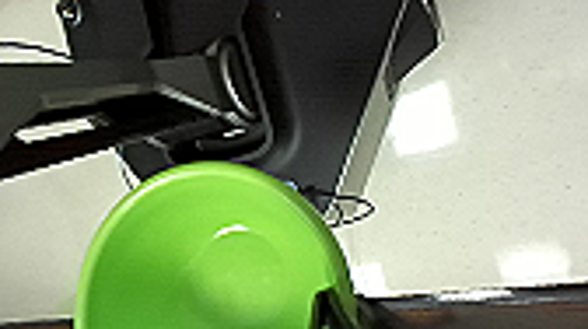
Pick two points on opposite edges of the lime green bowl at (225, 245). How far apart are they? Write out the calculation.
Actual size ~ 12.5 cm
Edges: (92, 245), (337, 245)
Apparent size = 337 - 92 = 245 px
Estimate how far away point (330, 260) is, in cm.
14.9
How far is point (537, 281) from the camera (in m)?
0.702
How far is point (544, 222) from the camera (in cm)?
66.8
